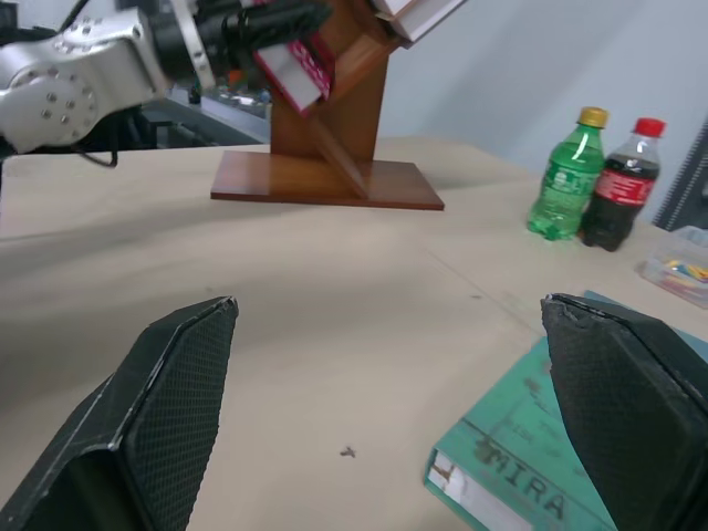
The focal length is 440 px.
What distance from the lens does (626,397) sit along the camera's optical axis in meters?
0.069

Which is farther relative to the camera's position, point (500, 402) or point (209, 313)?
point (500, 402)

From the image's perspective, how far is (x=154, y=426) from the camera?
0.208ft

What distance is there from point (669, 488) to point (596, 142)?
0.520 meters

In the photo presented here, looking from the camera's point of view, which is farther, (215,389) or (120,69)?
(120,69)

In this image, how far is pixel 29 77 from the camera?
28.1 centimetres

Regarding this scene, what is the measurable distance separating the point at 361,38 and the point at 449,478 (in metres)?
0.475

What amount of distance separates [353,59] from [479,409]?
1.356 ft

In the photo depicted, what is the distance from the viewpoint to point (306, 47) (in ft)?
1.464

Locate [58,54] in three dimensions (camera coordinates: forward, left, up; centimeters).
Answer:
(29.3, 19.6, 14.3)

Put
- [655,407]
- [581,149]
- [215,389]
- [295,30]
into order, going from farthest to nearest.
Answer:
[581,149] > [295,30] > [215,389] > [655,407]

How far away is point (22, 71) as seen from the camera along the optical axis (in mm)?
278

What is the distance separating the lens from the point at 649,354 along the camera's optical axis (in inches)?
2.71

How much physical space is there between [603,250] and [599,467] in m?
0.532

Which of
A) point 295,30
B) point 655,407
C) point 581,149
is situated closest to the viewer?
point 655,407

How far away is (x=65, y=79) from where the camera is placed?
29.1 cm

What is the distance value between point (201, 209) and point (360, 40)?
0.890 feet

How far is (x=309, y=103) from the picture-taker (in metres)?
0.469

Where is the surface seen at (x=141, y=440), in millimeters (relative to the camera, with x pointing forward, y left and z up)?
(60, 29, -24)

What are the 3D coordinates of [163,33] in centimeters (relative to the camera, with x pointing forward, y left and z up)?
(32.0, 13.7, 17.2)

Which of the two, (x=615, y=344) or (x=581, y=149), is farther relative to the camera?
(x=581, y=149)

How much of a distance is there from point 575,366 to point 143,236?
427 millimetres

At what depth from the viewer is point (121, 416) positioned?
2.36 inches
